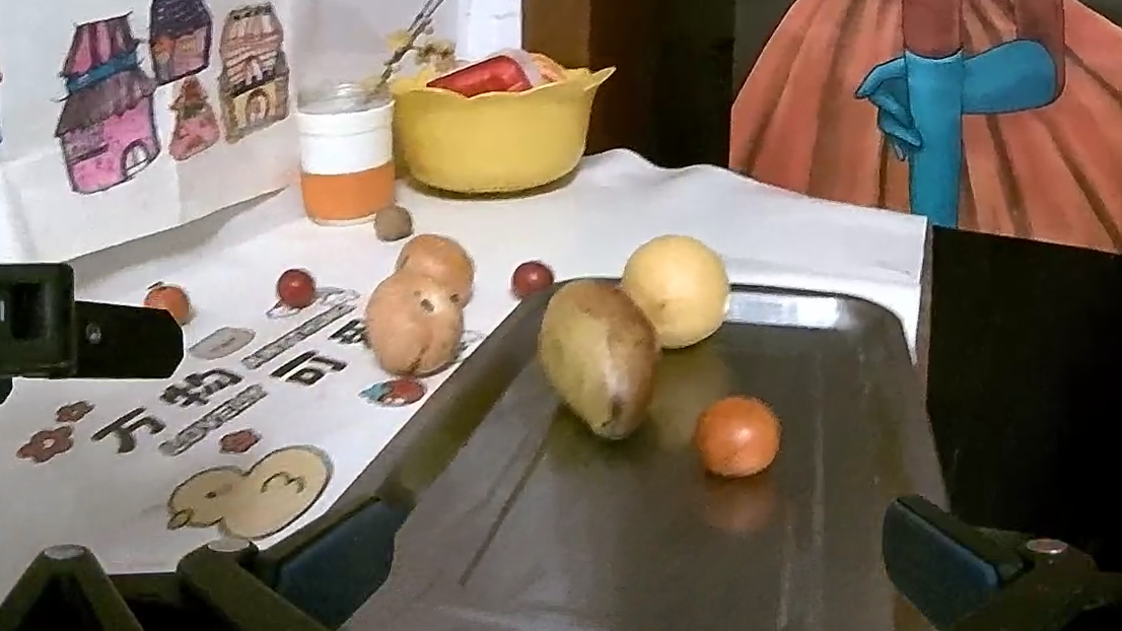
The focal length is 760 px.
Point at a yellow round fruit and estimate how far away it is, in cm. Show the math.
Position in the image: (677, 281)
Endpoints: (650, 241), (712, 333)
Size in the image = √((712 − 650)² + (333 − 241)²) = 111 px
Actual size ≈ 5.4 cm
Distance from the camera = focal length × actual size ÷ size in the image = 760 × 5.4 ÷ 111 = 37.0 cm
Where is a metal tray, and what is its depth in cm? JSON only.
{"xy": [564, 565], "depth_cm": 24.0}
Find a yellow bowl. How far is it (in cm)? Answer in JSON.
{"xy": [490, 143], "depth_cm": 60.3}
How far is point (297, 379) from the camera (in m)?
0.350
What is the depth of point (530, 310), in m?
0.412
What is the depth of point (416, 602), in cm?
22.0
